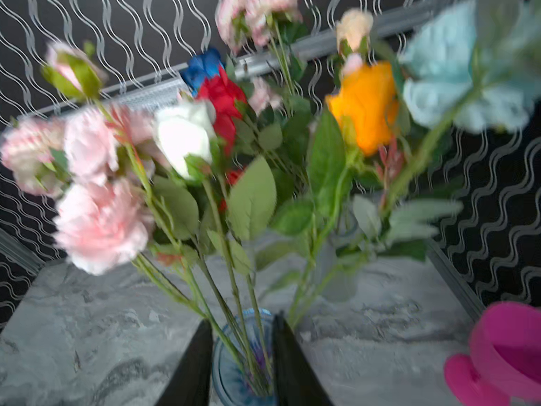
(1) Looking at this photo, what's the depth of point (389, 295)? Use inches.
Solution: 20.2 inches, roughly.
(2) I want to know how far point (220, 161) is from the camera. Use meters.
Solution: 0.164 meters or so.
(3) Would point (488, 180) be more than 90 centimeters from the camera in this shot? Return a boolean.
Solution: false
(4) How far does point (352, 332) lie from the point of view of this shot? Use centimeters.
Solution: Its depth is about 47.6 centimeters.
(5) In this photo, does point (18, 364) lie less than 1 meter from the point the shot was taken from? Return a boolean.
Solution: true
